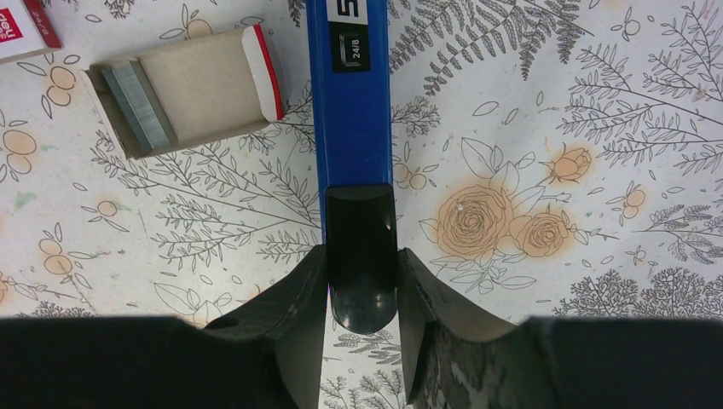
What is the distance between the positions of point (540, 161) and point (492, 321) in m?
0.13

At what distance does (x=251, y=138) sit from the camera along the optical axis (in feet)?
0.55

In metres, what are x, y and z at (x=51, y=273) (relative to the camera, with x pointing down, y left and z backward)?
(0.032, 0.157, -0.182)

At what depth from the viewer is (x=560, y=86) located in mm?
170

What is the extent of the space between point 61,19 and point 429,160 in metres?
0.16

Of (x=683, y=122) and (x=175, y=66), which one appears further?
(x=683, y=122)

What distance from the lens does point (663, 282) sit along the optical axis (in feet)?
0.71

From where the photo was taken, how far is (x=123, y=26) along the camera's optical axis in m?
0.15

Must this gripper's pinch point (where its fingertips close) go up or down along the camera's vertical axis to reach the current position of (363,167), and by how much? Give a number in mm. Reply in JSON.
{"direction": "up", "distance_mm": 33}

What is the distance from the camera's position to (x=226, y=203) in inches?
6.96

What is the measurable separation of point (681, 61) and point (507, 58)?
8.5 centimetres

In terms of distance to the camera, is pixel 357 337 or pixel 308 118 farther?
pixel 357 337

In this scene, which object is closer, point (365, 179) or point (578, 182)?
point (365, 179)

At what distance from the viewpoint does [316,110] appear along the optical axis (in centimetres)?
12.8

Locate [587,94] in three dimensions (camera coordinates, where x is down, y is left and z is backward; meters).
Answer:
(-0.054, -0.105, -0.172)

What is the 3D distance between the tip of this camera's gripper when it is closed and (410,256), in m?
0.03

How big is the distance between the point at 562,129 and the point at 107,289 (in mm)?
242

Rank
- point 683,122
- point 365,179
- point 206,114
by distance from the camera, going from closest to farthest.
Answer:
point 365,179
point 206,114
point 683,122

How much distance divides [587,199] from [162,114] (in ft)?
0.69

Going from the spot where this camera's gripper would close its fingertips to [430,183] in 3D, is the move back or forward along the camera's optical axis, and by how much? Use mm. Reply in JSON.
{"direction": "forward", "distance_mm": 32}

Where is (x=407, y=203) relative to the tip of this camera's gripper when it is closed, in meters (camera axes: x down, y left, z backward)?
(-0.021, -0.022, -0.035)

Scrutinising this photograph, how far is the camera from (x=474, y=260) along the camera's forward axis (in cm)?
20.0

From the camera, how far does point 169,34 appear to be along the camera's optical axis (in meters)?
0.15

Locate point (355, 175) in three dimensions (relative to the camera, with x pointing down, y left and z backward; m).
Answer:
(-0.012, 0.003, -0.133)

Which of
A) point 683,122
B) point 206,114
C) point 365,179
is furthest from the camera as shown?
point 683,122

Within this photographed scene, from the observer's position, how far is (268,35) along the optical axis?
0.15 metres

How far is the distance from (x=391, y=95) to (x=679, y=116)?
144 mm
